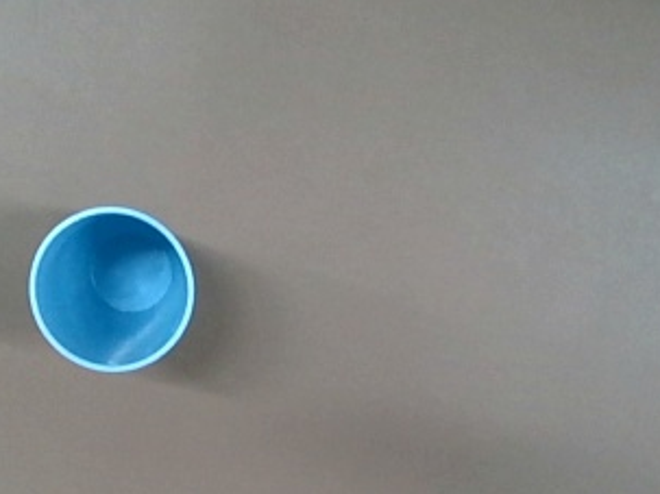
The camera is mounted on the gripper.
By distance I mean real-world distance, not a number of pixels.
A straight line from the spot at (288, 53) to the spot at (260, 294) would be 141 mm long.
The scene depth at the spot at (260, 294) is 510 mm.
distance from the spot at (59, 44) to the spot at (375, 138) is roughly 190 mm
